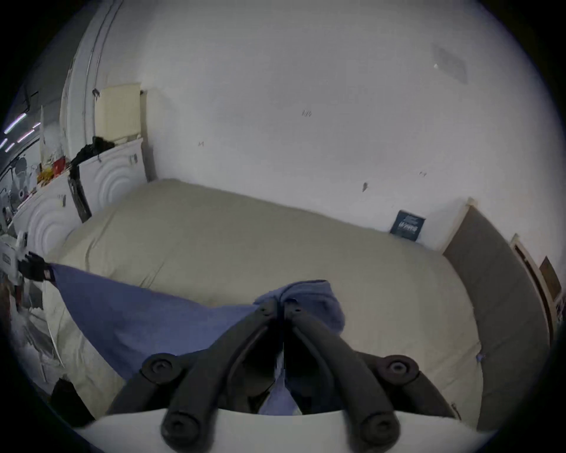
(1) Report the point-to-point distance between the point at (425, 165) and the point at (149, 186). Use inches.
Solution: 66.8 inches.
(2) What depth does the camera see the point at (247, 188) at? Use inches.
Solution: 37.5 inches.
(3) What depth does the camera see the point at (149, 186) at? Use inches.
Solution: 37.3 inches.
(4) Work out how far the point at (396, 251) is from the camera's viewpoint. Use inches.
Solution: 25.2 inches.
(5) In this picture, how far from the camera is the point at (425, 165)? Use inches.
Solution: 22.5 inches.
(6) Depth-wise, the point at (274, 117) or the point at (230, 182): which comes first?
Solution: The point at (274, 117).
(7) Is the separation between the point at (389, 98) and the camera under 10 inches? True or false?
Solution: False.
